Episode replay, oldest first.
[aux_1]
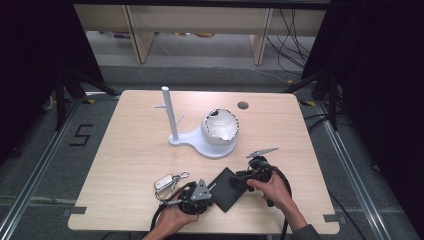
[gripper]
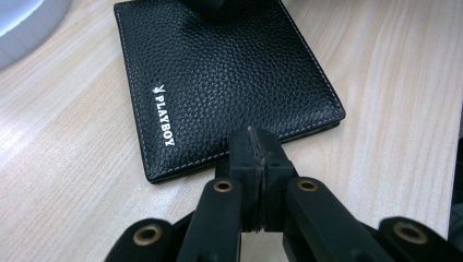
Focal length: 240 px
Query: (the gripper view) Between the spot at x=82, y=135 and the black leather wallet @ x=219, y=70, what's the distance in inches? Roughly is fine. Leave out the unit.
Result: 3
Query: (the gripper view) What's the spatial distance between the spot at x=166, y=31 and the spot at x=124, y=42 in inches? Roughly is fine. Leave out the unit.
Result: 1
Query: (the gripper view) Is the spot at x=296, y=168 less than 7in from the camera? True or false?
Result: true
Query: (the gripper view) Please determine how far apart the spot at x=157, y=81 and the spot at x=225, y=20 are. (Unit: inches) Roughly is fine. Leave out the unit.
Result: 2
